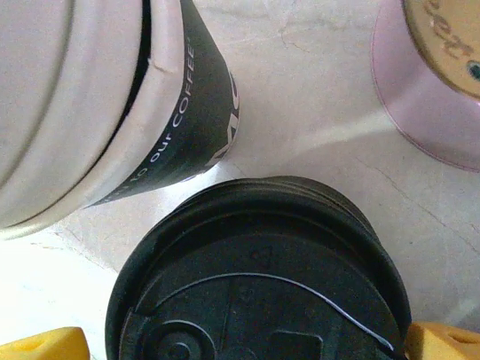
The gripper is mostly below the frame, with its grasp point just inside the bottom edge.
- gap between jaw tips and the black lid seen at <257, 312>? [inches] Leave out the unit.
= 0.5
